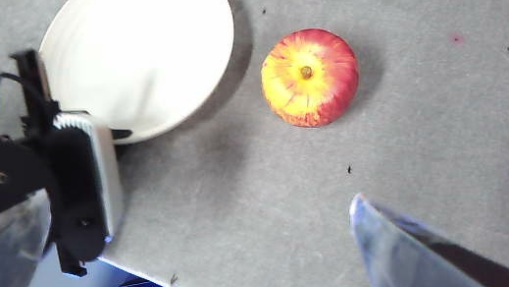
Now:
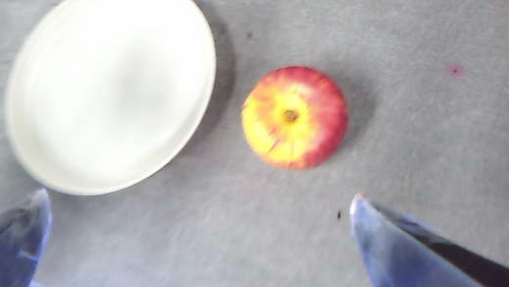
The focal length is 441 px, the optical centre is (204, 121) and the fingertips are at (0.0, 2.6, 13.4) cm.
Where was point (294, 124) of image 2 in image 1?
[310, 79]
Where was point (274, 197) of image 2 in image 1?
[288, 154]
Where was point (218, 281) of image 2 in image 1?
[236, 231]
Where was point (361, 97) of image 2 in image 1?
[369, 64]
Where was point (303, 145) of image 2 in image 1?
[318, 97]
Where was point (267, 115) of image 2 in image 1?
[284, 72]
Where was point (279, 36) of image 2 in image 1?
[293, 12]
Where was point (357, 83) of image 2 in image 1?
[365, 51]
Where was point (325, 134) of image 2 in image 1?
[338, 86]
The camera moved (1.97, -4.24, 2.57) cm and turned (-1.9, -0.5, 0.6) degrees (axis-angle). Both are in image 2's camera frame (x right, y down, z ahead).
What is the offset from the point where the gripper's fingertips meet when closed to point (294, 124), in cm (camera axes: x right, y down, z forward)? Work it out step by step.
In image 1: (310, 79)
Lens distortion: small
Corrected for the turn = (310, 79) rotated by (1.9, 0.5, -0.6) degrees = (314, 63)
Parallax in y = 63 − 124 = -61 px
Pixels from centre = 63 − 121 = -58 px
Depth = (focal length × move down − pixels from centre × move ahead) / parallax = (441 × (-4.24) − (-58) × 2.57) / (-61) = (-1869.84 − (-149.06)) / (-61) = -1720.78 / (-61) = 28.2 cm
Right of the camera = (x − centre x) × depth / focal length = (294 − 204) × 28.2 / 441 = 5.8 cm
Down from the camera = (y − centre y) × depth / focal length = (124 − 121) × 28.2 / 441 = 0.2 cm
From the fingertips = (right, down, depth) − fingertips = (5.8, 0.2, 28.2) − (0.0, 2.6, 13.4) = (5.8, -2.4, 14.8) cm
Between the fingers? no
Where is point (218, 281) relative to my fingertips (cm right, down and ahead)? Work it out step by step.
In image 1: (236, 231)
Lens distortion: small
Corrected for the turn = (236, 231) rotated by (1.9, 0.5, -0.6) degrees = (241, 215)
Parallax in y = 215 − 281 = -66 px
Pixels from centre = 215 − 121 = 94 px
Depth = (focal length × move down − pixels from centre × move ahead) / parallax = (441 × (-4.24) − 94 × 2.57) / (-66) = (-1869.84 − 241.58) / (-66) = -2111.42 / (-66) = 32.0 cm
Right of the camera = (x − centre x) × depth / focal length = (218 − 204) × 32.0 / 441 = 1.0 cm
Down from the camera = (y − centre y) × depth / focal length = (281 − 121) × 32.0 / 441 = 11.6 cm
From the fingertips = (right, down, depth) − fingertips = (1.0, 11.6, 32.0) − (0.0, 2.6, 13.4) = (1.0, 9.0, 18.6) cm
Between the fingers? no
